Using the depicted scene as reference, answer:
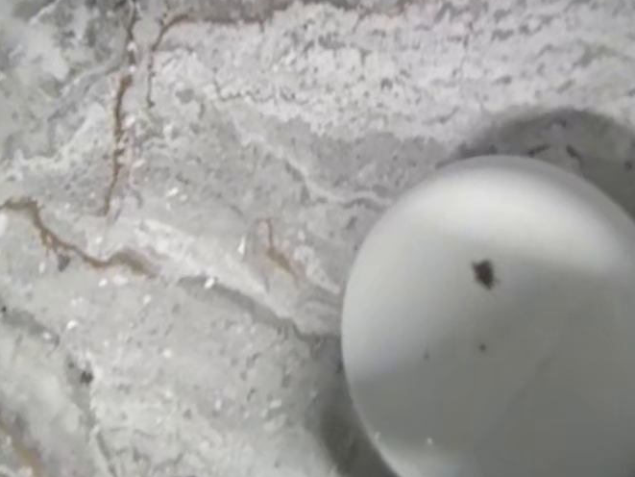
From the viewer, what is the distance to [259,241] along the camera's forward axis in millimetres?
129

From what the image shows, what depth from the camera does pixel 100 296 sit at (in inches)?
5.79

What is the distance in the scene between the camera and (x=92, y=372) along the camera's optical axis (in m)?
0.148

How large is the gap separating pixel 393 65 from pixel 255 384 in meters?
0.062

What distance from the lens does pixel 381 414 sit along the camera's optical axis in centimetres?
9.7

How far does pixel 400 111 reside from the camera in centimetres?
11.5

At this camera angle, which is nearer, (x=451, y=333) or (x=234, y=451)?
(x=451, y=333)

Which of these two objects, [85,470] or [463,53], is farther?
[85,470]

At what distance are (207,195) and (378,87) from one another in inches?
1.62

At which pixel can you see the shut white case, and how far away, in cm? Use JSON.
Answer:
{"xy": [508, 337], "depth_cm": 8.8}

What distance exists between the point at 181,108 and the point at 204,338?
0.144ft

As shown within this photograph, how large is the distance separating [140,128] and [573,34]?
0.090 m

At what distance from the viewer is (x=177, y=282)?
0.452ft

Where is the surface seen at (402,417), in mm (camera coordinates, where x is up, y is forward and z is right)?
(-23, 95, 13)

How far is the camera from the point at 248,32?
13.0 centimetres

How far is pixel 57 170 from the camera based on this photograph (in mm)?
153

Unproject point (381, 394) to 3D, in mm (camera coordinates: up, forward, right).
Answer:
(-21, 97, 10)

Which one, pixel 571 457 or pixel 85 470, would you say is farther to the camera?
pixel 85 470
